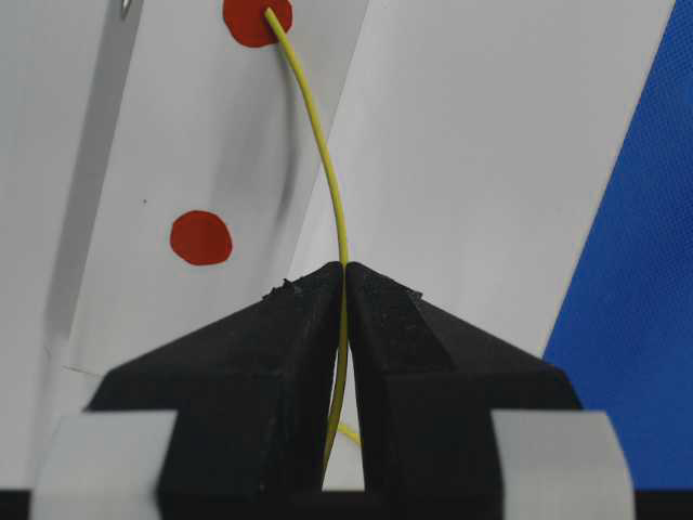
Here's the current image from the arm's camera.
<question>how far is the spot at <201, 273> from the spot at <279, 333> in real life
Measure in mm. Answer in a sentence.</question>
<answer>As the crow flies, the spot at <279, 333> to the spot at <201, 273> is 96mm.</answer>
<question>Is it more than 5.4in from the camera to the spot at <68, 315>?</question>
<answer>Yes</answer>
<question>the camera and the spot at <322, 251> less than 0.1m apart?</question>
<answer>No</answer>
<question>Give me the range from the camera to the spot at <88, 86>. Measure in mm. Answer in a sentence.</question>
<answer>The range from the camera to the spot at <88, 86> is 193mm.</answer>
